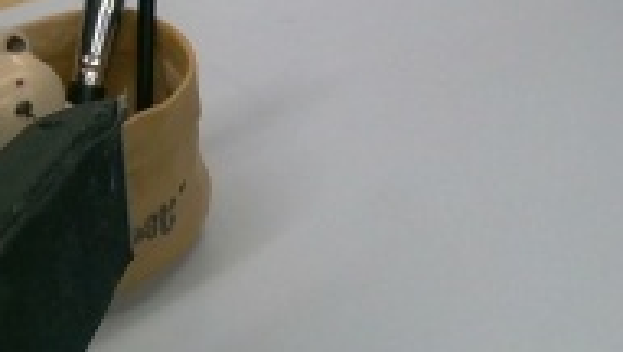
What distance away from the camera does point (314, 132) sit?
325 millimetres

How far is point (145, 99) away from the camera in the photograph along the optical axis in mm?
248

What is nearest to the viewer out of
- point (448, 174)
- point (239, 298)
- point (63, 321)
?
point (63, 321)

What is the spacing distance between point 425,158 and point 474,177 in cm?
2.3

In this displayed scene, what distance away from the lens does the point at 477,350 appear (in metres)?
0.251

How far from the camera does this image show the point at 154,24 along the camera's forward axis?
0.243 m

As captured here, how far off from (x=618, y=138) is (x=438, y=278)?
0.128 meters

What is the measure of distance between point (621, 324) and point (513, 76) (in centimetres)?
14.5

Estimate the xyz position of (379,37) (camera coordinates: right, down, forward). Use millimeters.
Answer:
(37, -76, 380)

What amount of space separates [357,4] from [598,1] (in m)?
0.150

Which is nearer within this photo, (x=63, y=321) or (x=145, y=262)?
(x=63, y=321)

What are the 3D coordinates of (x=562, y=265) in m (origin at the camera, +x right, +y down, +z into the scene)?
(0.098, 0.035, 0.279)

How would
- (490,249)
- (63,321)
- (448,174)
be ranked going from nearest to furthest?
(63,321) → (490,249) → (448,174)

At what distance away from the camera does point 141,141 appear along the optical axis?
8.57 inches

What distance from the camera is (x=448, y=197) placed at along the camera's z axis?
0.985 ft

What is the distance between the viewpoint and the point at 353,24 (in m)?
0.387

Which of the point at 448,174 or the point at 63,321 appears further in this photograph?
the point at 448,174

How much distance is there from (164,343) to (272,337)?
0.036m

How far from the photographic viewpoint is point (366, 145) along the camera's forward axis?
321mm

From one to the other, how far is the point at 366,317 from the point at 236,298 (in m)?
0.047

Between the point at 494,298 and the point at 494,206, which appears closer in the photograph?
the point at 494,298

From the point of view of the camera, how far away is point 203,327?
0.829 ft

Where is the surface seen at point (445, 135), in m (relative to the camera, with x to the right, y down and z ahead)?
(0.062, -0.019, 0.327)
